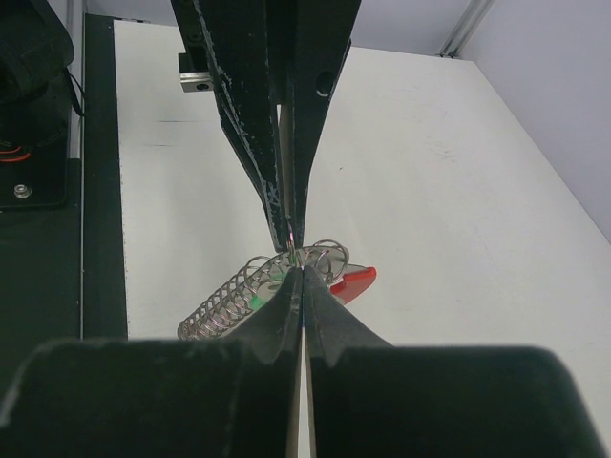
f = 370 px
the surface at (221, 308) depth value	0.22 meters.
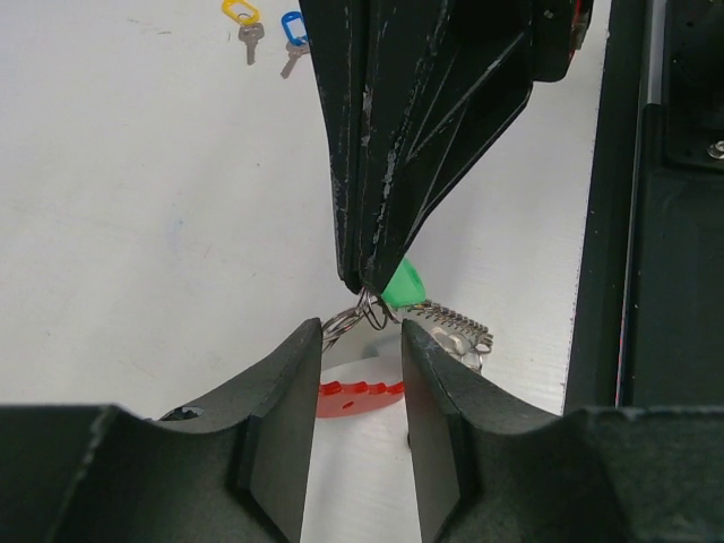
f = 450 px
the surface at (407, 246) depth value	0.13 meters.
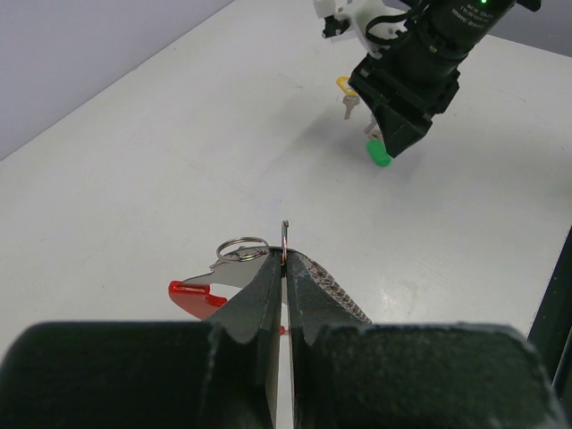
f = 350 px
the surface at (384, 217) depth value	0.42 meters.
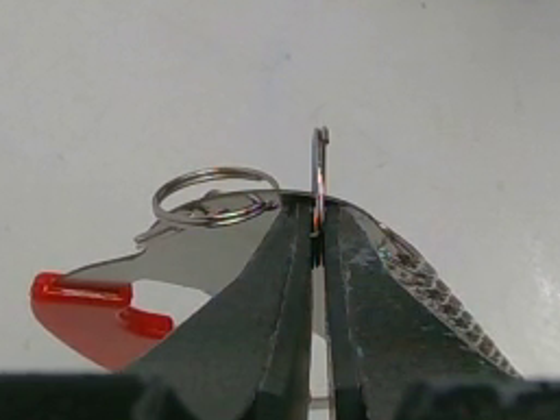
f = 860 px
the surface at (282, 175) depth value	0.41 meters.
